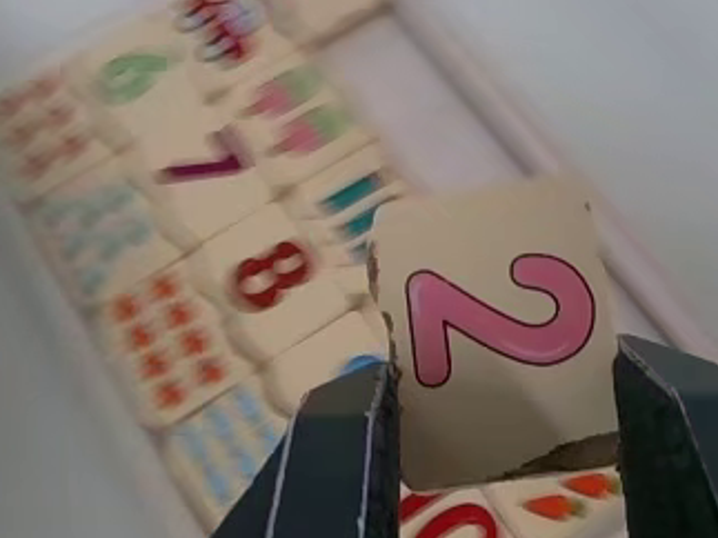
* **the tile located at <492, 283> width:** 2.5 cm.
